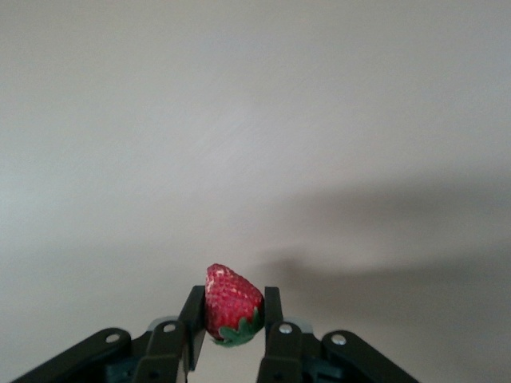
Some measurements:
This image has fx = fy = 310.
lens-to-strawberry distance (inches): 5.4
object width the strawberry (inches): 1.1
